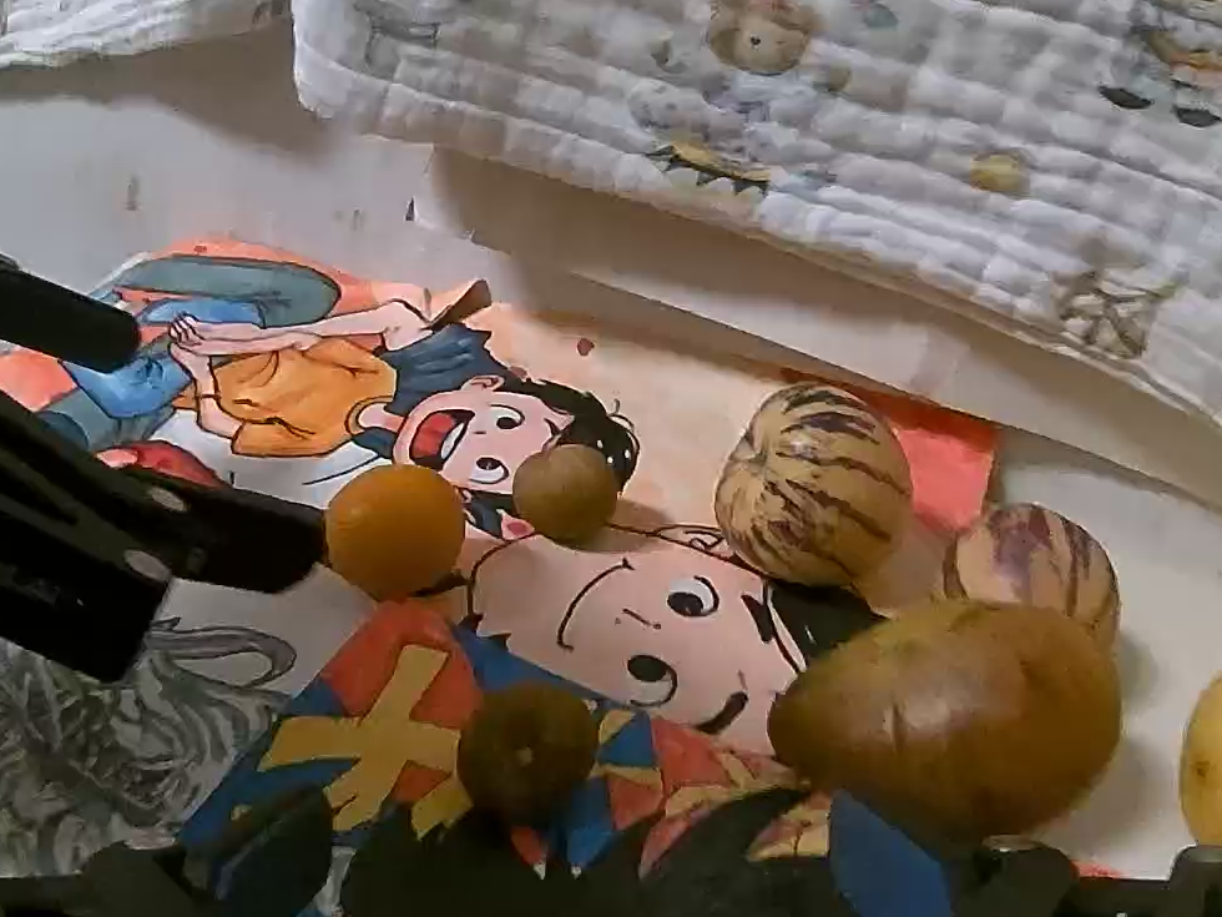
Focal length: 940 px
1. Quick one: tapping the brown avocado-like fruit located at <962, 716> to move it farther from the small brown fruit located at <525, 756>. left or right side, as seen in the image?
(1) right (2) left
(2) left
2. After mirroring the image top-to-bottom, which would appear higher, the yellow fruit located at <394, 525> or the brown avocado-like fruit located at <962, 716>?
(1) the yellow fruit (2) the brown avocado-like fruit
(2) the brown avocado-like fruit
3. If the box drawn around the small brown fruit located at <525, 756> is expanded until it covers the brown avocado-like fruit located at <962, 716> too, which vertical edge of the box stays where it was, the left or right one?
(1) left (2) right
(1) left
